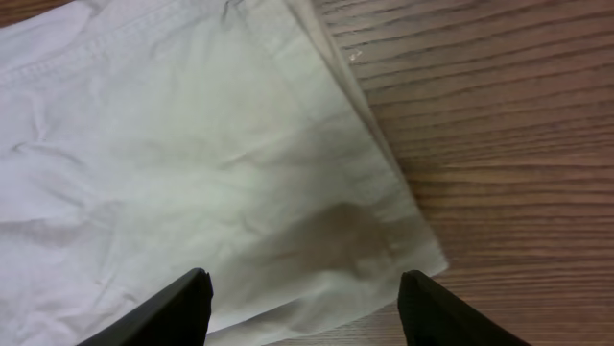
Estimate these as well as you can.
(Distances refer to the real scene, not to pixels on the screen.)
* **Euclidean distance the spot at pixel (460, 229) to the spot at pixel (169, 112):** 9 inches
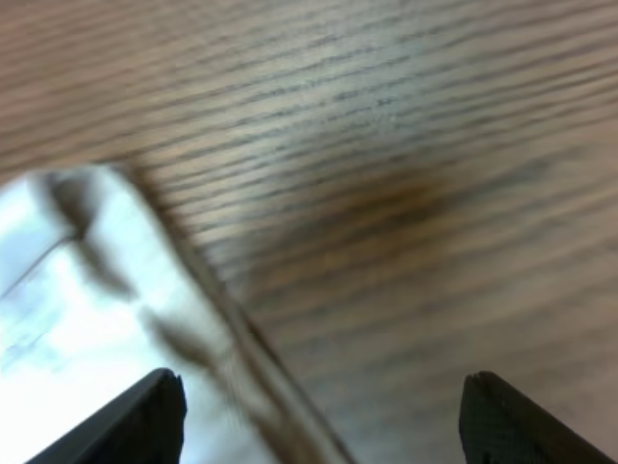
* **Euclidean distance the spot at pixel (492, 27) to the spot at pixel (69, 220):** 5 inches
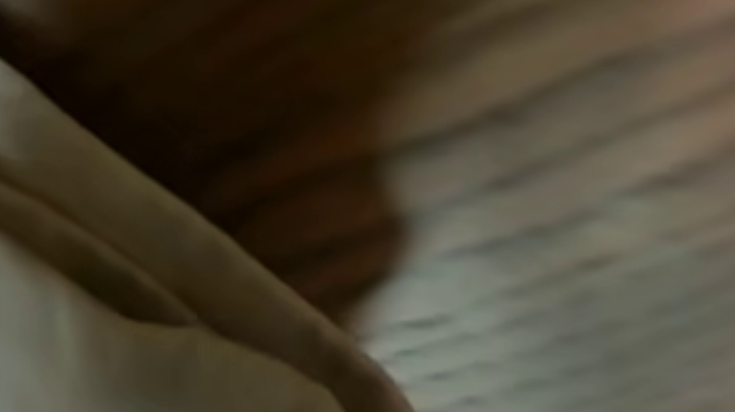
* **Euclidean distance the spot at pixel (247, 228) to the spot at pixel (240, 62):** 1 inch
